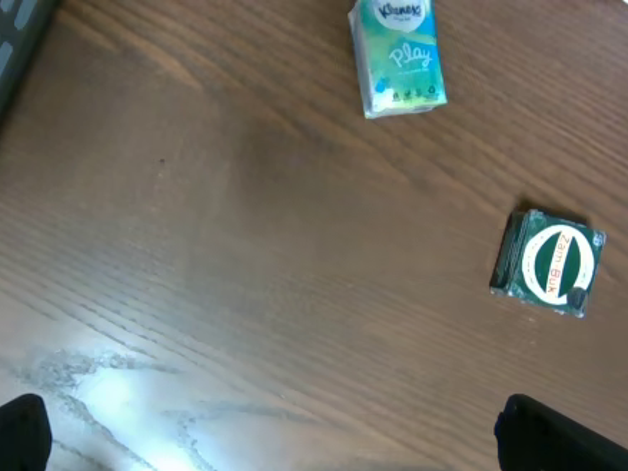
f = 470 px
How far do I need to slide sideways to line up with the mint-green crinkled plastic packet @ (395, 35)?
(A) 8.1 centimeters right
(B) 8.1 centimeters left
A
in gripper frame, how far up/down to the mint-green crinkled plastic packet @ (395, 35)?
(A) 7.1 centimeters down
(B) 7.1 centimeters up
B
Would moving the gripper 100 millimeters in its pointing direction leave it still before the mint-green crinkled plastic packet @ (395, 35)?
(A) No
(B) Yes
B
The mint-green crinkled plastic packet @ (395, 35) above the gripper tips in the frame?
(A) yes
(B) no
A
